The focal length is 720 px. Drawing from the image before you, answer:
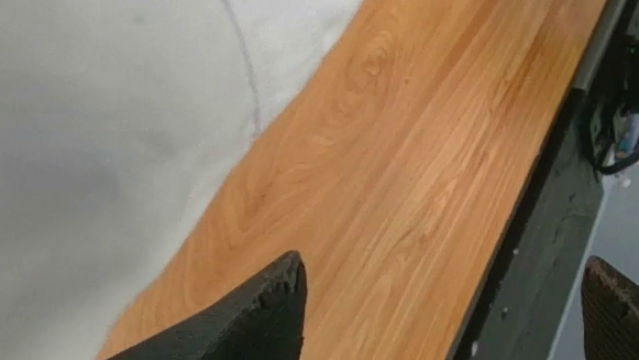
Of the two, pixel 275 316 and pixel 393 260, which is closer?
pixel 275 316

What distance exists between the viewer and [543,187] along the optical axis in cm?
46.3

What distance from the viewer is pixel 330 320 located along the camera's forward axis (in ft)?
0.914

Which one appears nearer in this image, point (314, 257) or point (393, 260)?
point (314, 257)

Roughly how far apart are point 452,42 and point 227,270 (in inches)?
6.65

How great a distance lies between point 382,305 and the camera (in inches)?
12.16

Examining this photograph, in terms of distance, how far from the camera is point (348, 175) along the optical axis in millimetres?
277

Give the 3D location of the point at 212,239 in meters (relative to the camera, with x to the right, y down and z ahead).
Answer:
(-0.031, 0.018, 0.223)

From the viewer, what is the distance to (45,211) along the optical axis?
16.0cm

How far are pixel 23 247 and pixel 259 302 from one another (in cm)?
6.7

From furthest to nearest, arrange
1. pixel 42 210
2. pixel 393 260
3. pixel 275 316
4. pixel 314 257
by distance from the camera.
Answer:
pixel 393 260 > pixel 314 257 > pixel 42 210 > pixel 275 316

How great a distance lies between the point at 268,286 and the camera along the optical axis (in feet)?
0.408

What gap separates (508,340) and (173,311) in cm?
27.8

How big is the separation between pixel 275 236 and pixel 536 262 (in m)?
0.270

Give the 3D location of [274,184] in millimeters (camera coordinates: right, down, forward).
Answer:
(-14, 2, 243)

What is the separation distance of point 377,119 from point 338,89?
3.1 centimetres

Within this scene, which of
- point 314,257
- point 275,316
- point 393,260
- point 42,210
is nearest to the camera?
point 275,316

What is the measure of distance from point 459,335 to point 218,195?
0.206 metres

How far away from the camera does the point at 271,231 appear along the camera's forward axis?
0.802ft

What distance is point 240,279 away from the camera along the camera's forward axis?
23.5 centimetres

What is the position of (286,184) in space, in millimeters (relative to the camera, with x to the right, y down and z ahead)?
(-10, 2, 248)

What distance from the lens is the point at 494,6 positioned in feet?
1.215
